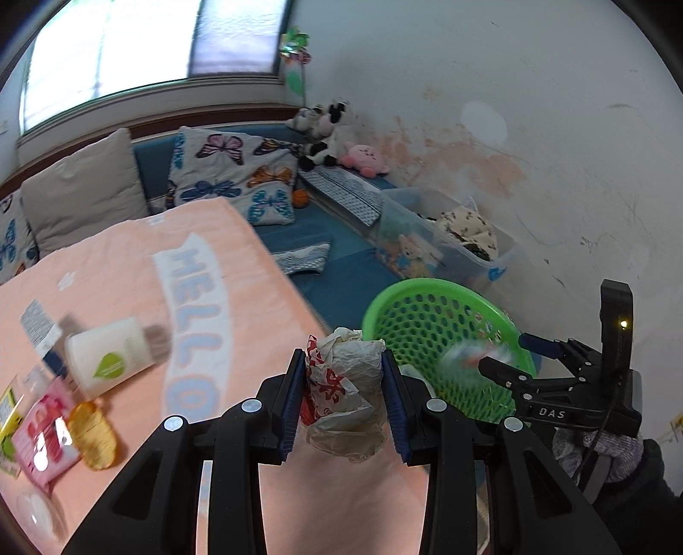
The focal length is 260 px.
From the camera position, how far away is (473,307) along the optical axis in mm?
391

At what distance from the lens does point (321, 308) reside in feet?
2.385

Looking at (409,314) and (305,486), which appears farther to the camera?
(409,314)

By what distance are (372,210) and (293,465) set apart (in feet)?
2.972

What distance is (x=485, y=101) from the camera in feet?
2.212

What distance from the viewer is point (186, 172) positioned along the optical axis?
2.930 feet

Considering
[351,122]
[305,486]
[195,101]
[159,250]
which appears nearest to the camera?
[305,486]

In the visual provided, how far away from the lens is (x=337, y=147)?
3.686 ft

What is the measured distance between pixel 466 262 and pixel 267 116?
137.6 cm

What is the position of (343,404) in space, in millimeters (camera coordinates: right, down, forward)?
(1, 51, 97)

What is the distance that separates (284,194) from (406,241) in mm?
592

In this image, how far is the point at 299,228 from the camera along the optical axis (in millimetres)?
1045

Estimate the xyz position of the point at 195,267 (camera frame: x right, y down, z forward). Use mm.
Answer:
(-208, -17, 336)

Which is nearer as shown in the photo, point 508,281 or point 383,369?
point 383,369

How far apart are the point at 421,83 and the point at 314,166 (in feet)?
2.116

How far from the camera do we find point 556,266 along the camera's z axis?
65.9 cm

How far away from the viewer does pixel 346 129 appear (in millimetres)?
1121

